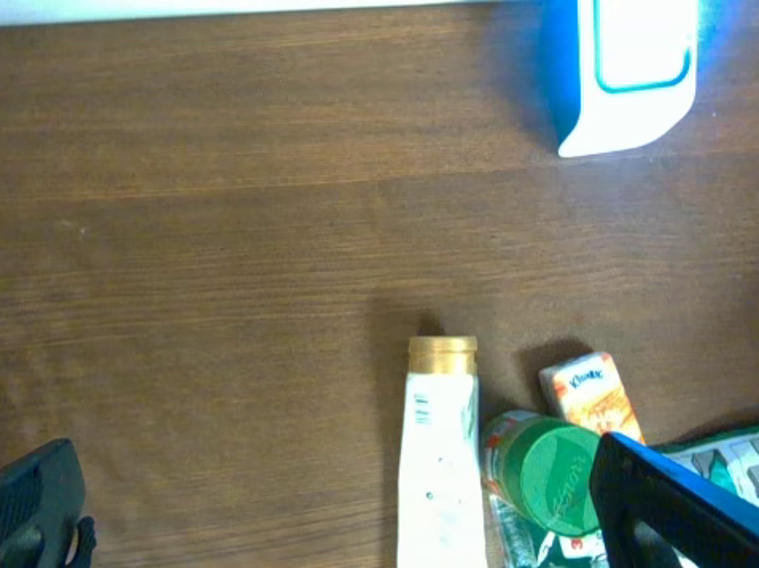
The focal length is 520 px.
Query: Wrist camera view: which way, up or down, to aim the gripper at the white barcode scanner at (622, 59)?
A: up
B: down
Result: A
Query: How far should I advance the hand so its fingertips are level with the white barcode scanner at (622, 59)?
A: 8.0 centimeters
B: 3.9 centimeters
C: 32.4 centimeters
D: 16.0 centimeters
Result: C
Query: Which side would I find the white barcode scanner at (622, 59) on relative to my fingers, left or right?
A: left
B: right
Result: B
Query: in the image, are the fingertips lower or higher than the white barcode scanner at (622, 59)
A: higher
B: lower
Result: B
